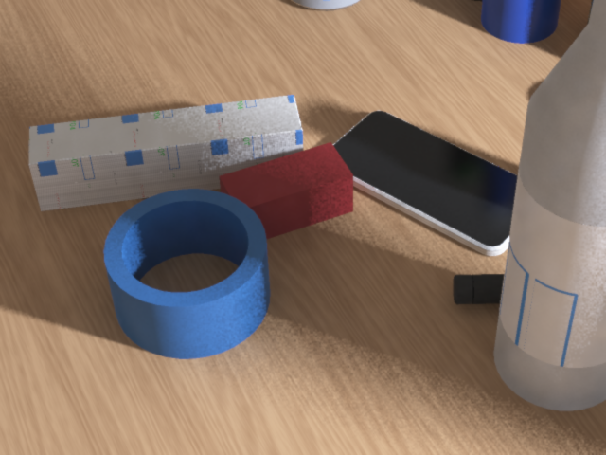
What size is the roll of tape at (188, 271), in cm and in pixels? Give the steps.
Physical size ≈ 10.7 cm
Endpoints: (175, 191), (203, 356)
Size in the image = √((203 - 175)² + (356 - 191)²) = 167 px
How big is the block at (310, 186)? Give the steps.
Physical size ≈ 7.1 cm
Endpoints: (248, 206), (351, 174)
Size in the image = √((351 - 248)² + (206 - 174)²) = 108 px
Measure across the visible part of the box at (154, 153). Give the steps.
Physical size ≈ 17.9 cm
Endpoints: (30, 169), (302, 135)
Size in the image = √((302 - 30)² + (169 - 135)²) = 274 px
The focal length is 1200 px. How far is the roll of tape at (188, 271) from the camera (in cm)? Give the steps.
Depth = focal length × physical size / size in the image = 1200 × 10.7 / 167 = 76.9 cm
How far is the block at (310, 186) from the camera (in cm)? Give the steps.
Depth = focal length × physical size / size in the image = 1200 × 7.1 / 108 = 78.9 cm
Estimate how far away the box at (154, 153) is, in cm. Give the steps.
Depth = focal length × physical size / size in the image = 1200 × 17.9 / 274 = 78.4 cm
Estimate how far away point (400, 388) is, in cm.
69.6
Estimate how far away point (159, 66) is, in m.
0.915
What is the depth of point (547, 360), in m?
0.655
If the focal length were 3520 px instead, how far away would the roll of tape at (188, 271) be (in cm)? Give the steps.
Depth = focal length × physical size / size in the image = 3520 × 10.7 / 167 = 225.5 cm
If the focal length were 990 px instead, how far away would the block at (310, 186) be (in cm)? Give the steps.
Depth = focal length × physical size / size in the image = 990 × 7.1 / 108 = 65.1 cm
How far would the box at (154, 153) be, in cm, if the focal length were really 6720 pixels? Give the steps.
Depth = focal length × physical size / size in the image = 6720 × 17.9 / 274 = 439.0 cm
